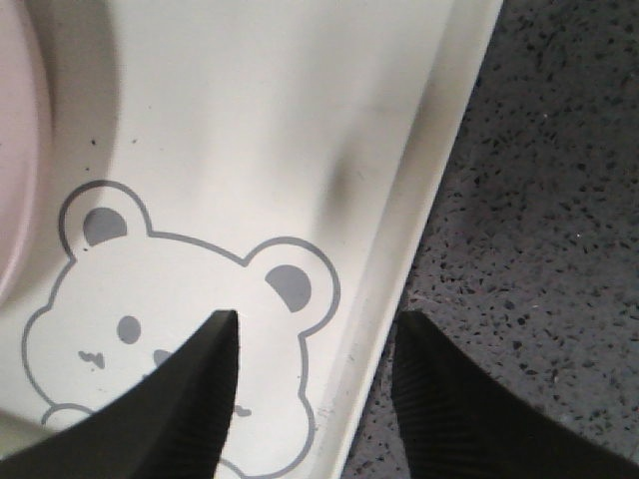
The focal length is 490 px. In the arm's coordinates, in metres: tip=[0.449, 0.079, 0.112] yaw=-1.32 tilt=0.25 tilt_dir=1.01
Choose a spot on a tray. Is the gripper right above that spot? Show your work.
Tray: at (250, 165)
Where the gripper would land: (339, 283)
Error right in the image ≈ -0.030 m
Error up in the image ≈ 0.039 m
Image right, in the arm's axes = (cos(yaw), sin(yaw)) = (cos(-1.32), sin(-1.32)) = (0.248, -0.969)
Image up, in the arm's axes = (-sin(yaw), cos(yaw)) = (0.969, 0.248)
Move = error right × image right + error up × image up = -0.030 × (0.248, -0.969) + 0.039 × (0.969, 0.248) = (0.030, 0.039) m
Goal = tip + move = (0.449, 0.079) + (0.030, 0.039) = (0.479, 0.118) m
Length of the move = √(0.030² + 0.039²) = 0.049 m
Lined up (within 0.02 m)? 0.049 ≥ 0.02, so no
